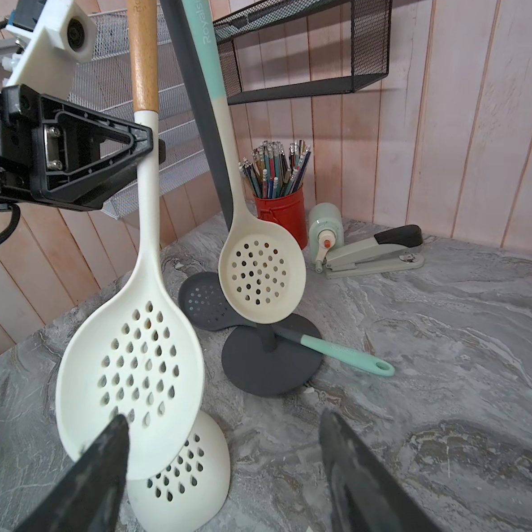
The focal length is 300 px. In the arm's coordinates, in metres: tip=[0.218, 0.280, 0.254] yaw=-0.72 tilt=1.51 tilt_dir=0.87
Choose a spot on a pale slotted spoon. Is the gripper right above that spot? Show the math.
Pale slotted spoon: at (133, 361)
Going straight down, the gripper lands: below the image
Gap right in the image ≈ -0.075 m
Gap up in the image ≈ 0.081 m
Image right, in the arm's axes = (cos(yaw), sin(yaw)) = (cos(-0.72), sin(-0.72)) = (0.752, -0.659)
Image up, in the arm's axes = (-sin(yaw), cos(yaw)) = (0.659, 0.752)
Move = gap right · image right + gap up · image up = -0.075 · (0.752, -0.659) + 0.081 · (0.659, 0.752) = (-0.003, 0.110) m
Target = tip + move = (0.218, 0.280) + (-0.003, 0.110) = (0.215, 0.390) m
Distance to move = √((-0.003)² + 0.110²) = 0.110 m
Lined up (within 0.02 m)? 0.110 ≥ 0.02, so no
